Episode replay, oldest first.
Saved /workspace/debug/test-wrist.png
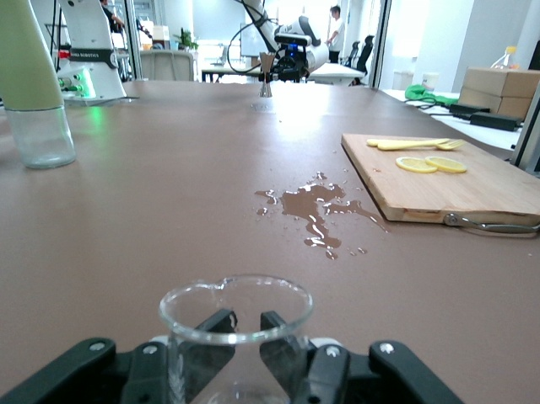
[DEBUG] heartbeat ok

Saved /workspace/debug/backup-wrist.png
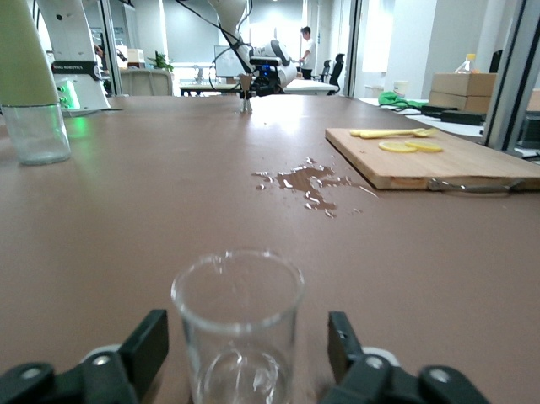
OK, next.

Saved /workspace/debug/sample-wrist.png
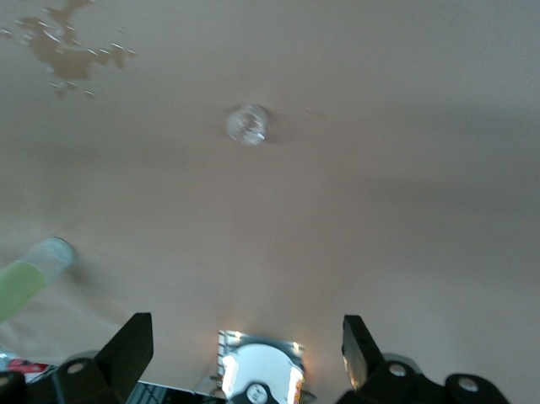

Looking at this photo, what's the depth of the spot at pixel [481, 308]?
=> 0.620 meters.
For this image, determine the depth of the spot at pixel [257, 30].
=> 0.447 meters.
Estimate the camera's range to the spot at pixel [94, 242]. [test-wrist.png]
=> 0.302 meters.
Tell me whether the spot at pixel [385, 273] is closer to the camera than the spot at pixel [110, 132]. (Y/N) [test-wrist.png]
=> Y.
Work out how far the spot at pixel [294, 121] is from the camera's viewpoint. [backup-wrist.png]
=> 0.877 meters.
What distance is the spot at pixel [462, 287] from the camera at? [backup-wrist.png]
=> 0.215 meters.
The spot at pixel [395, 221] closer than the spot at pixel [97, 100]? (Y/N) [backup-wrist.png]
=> Y.
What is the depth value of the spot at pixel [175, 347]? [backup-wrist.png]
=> 0.167 meters.
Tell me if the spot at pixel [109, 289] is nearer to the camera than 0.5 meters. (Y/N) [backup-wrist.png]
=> Y.
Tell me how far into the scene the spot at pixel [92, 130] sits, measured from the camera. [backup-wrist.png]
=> 0.736 meters.
